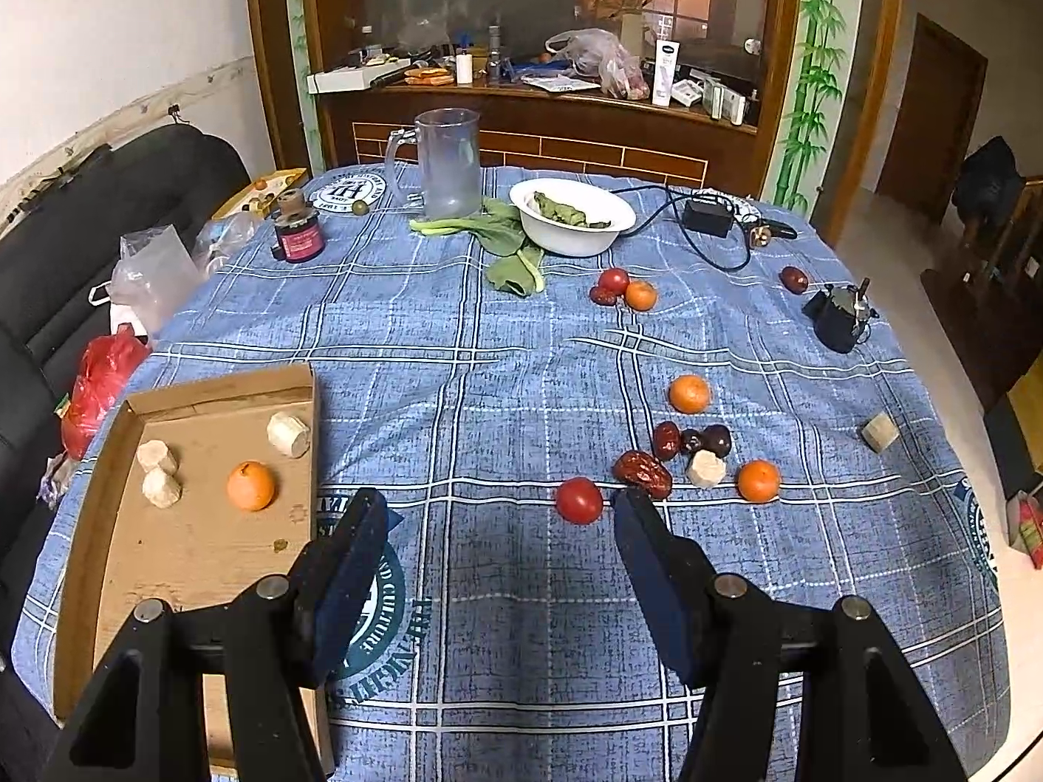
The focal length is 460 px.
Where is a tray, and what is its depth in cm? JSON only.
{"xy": [190, 550], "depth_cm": 25.3}
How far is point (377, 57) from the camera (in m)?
1.050
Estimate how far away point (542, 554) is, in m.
0.277
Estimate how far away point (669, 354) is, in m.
0.406
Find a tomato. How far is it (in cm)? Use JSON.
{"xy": [578, 501], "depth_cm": 27.9}
